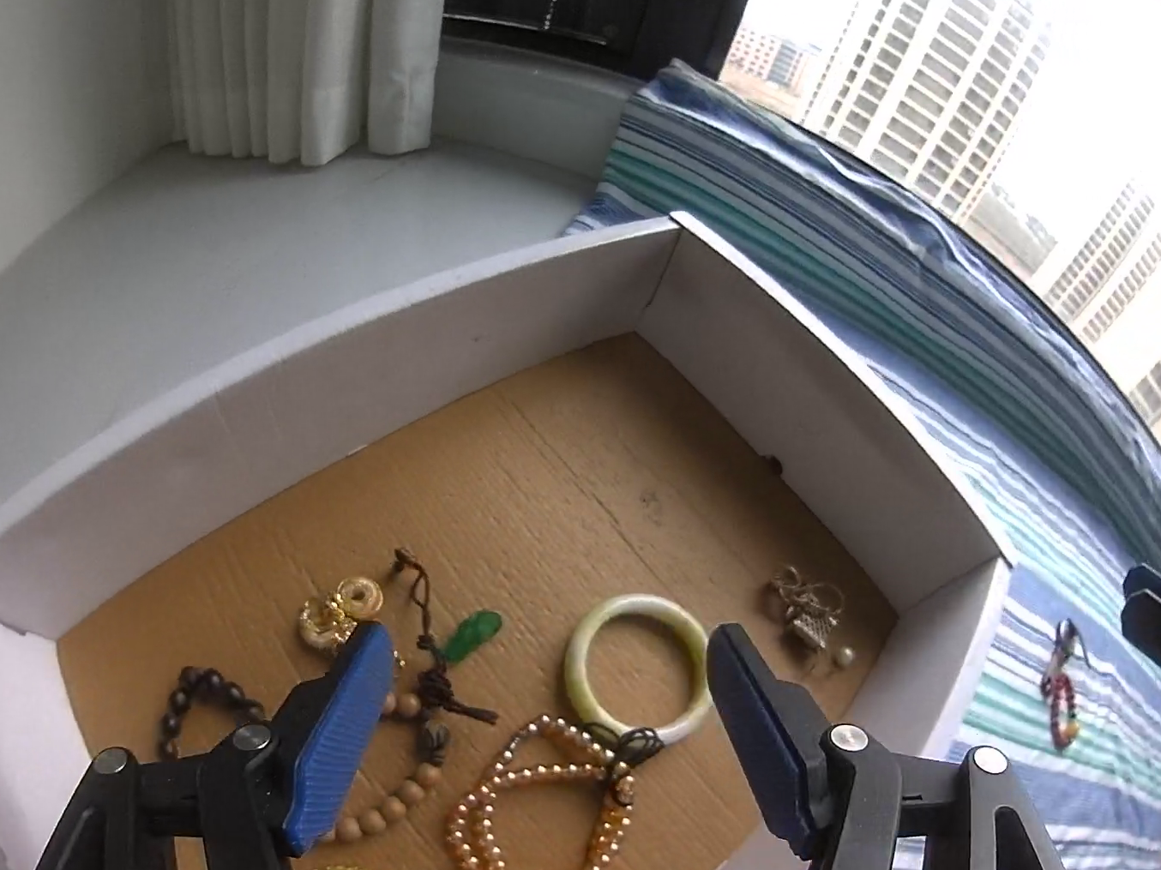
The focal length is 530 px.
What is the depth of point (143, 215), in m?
0.374
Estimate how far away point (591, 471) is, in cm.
30.2
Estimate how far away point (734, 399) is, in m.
0.334
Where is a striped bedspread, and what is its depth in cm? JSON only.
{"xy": [849, 232], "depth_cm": 41.5}
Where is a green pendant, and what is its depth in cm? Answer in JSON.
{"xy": [482, 623], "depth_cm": 24.1}
